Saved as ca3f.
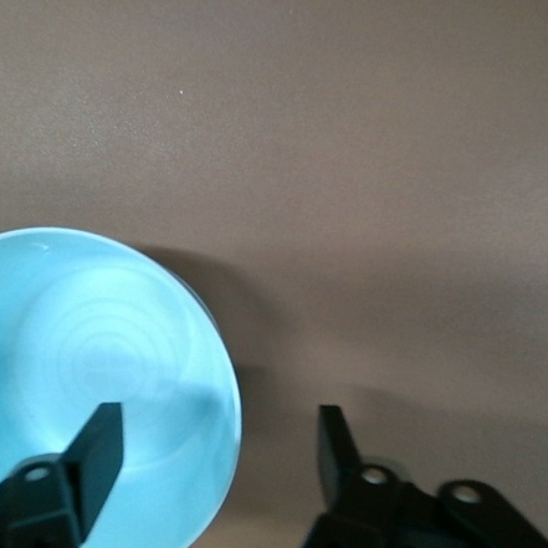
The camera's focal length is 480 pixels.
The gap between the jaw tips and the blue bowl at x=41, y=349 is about 8 centimeters.
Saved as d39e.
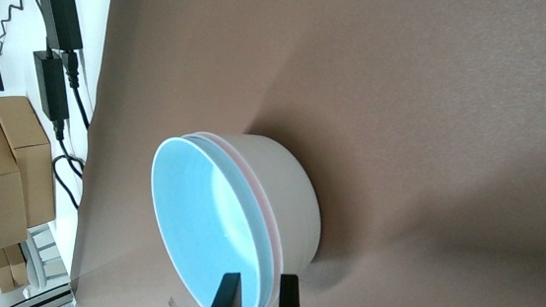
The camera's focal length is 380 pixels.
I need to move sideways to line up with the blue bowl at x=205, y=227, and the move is 5 centimeters left.
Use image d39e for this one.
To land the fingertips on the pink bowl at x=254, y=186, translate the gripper 1 centimeter left, 4 centimeters up and 4 centimeters forward.
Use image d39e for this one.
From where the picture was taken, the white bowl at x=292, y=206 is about 21 centimeters away.
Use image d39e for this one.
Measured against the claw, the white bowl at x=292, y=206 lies right.
